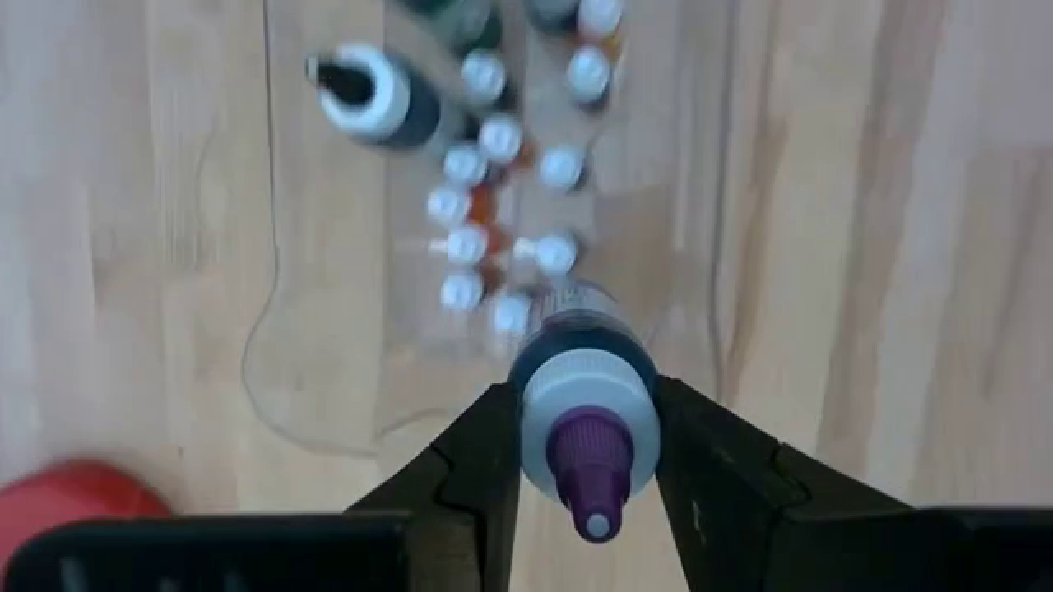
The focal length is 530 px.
Prompt: I'd like to know the width of the purple nozzle.
Response: 0.012 m

Prompt: I'd like the distance from the camera to the purple nozzle.
1) 0.152 m
2) 0.052 m
3) 0.089 m
Response: 3

Prompt: If you measured the purple nozzle with a tape, what would you get along its longest side?
Response: 0.023 m

